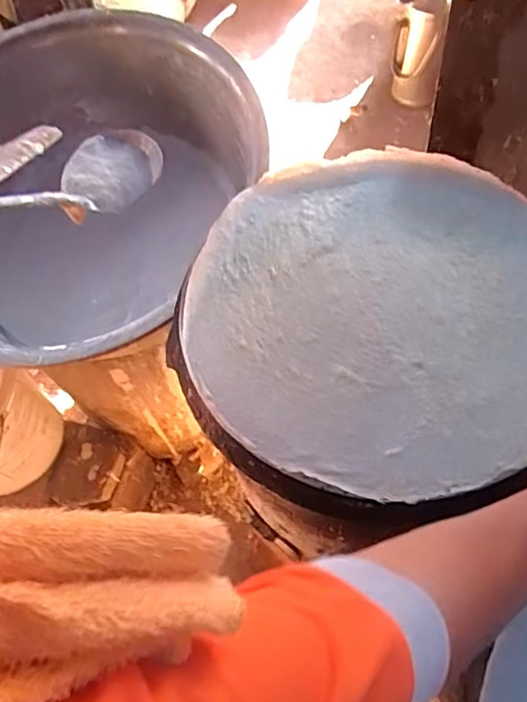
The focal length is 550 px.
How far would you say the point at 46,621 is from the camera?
0.457 ft

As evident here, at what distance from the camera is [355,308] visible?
1.649ft

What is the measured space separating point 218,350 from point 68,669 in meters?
0.358

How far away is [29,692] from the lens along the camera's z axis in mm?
138

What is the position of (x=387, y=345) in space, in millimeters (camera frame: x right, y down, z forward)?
(109, -2, 477)

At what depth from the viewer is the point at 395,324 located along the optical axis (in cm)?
48.6

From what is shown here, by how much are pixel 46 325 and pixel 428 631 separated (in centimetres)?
87.4

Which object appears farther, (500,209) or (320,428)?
(500,209)

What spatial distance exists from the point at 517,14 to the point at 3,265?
82.8cm

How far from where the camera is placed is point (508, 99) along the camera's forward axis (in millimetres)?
824

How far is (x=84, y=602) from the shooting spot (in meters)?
0.147

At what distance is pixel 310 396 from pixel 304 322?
7.3cm

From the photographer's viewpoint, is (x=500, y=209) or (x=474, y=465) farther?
(x=500, y=209)

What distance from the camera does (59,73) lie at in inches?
35.43

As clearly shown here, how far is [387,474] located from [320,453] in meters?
0.056

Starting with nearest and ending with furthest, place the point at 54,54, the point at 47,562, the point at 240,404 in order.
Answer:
the point at 47,562 < the point at 240,404 < the point at 54,54

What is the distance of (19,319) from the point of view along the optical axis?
952 mm

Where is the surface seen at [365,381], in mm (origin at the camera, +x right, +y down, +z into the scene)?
(87, 28, 464)

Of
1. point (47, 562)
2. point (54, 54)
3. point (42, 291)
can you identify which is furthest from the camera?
point (42, 291)

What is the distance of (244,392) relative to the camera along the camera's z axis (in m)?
0.473

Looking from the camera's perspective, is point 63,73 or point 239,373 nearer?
point 239,373

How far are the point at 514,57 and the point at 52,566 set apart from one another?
2.847 feet

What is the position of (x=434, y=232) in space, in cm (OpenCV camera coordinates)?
(16.1, -10.8, 52.2)
